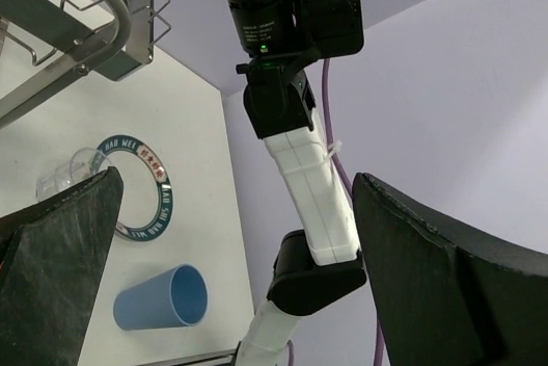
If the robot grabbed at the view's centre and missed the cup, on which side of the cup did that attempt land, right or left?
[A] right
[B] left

A

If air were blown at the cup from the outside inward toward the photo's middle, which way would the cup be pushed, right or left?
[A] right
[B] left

A

